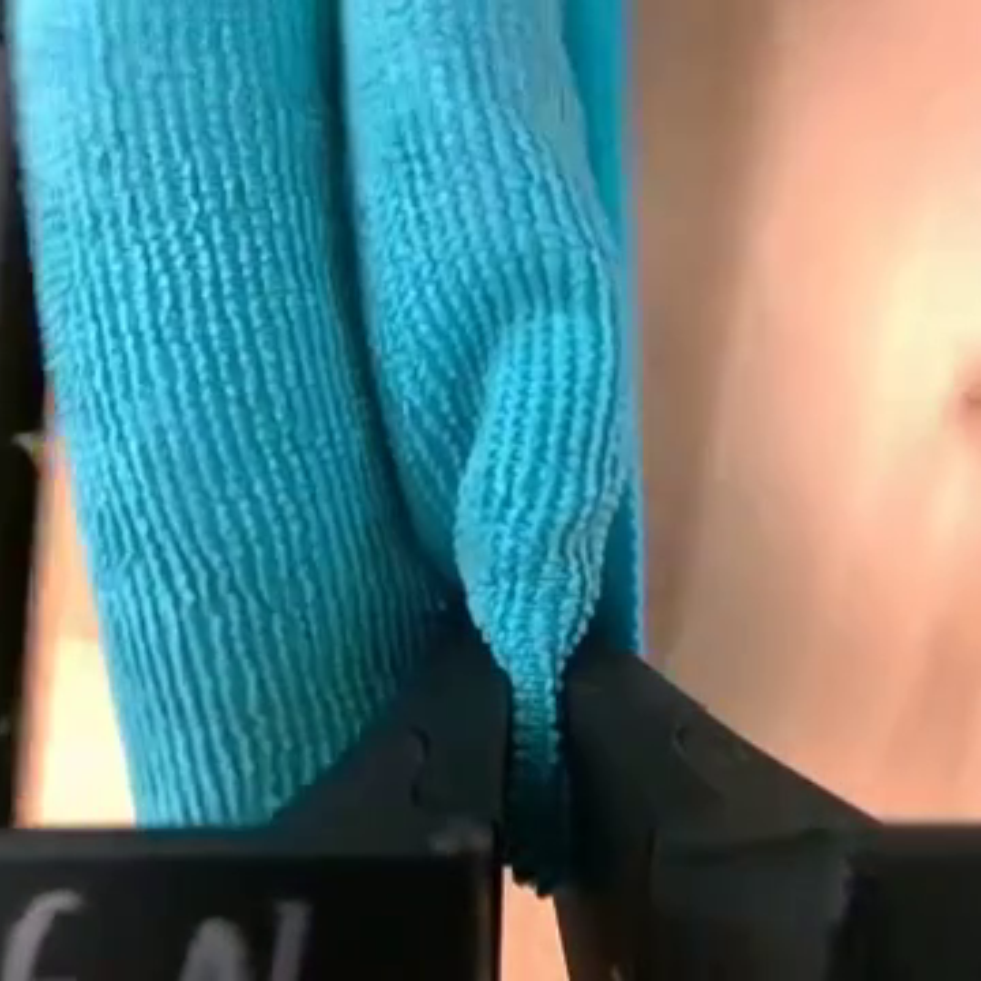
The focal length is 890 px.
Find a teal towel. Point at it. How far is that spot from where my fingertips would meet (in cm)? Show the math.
Where the fingertips would meet: at (535, 645), depth ≈ 10.9 cm
Teal towel: at (322, 173), depth ≈ 9.7 cm
Forward = object depth - fingertip depth = 9.7 - 10.9 = -1.2 cm
Right of the fingertips ≈ -2.4 cm
Down from the fingertips ≈ -5.4 cm
Total distance = sqrt(forward^2 + right^2 + down^2) = sqrt((-1.2)^2 + (-2.4)^2 + (-5.4)^2) = 6.0 cm
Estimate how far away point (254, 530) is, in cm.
9.2
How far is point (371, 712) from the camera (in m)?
0.095
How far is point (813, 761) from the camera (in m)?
0.108
